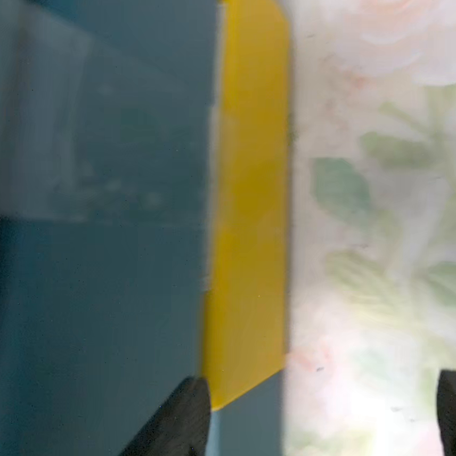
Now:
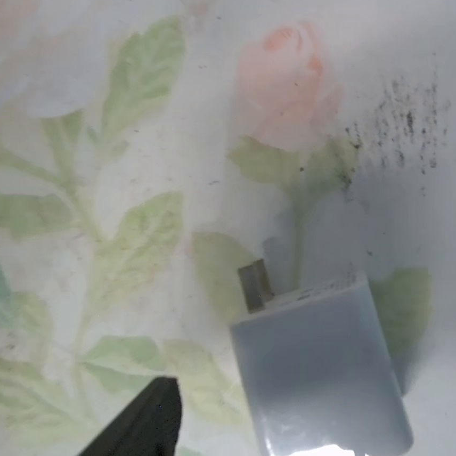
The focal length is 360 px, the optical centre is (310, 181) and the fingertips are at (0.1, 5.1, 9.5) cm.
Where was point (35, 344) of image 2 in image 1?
[384, 250]
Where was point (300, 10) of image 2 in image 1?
out of view
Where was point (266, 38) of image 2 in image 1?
out of view
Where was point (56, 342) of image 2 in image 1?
[402, 252]
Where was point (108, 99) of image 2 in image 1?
out of view
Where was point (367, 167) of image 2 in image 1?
out of view
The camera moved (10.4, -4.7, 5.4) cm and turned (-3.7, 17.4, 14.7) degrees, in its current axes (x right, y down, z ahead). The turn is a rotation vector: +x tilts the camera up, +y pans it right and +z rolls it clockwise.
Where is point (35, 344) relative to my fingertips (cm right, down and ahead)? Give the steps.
Match in image 1: (384, 250)
Lens distortion: small
Without the rotation = (384, 250) rotated by (3.7, -17.4, -14.7) degrees = (286, 218)
Parallax in x = 286 - 35 = 251 px
Pixels from centre = 286 - 310 = -24 px
Depth = (focal length * move right - pixels from centre * move ahead) / parallax = (360 * 10.4 - (-24) * 5.4) / 251 = (3744 - (-129.6)) / 251 = 3873.6 / 251 = 15.4 cm
Right of the camera ≈ -11.9 cm
Down from the camera ≈ 6.6 cm
Offset = (right, down, depth) - fingertips = (-11.9, 6.6, 15.4) - (0.1, 5.1, 9.5) = (-12.0, 1.5, 5.9) cm
Between the fingers? no
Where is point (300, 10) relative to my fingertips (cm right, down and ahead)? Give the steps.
Match in image 1: out of view, so can't triangulate
Depth ≈ 15.1 cm
Right of the camera ≈ -0.5 cm
Down from the camera ≈ -6.7 cm
Offset = (right, down, depth) - fingertips = (-0.5, -6.7, 15.1) - (0.1, 5.1, 9.5) = (-0.6, -11.8, 5.6) cm
Between the fingers? no
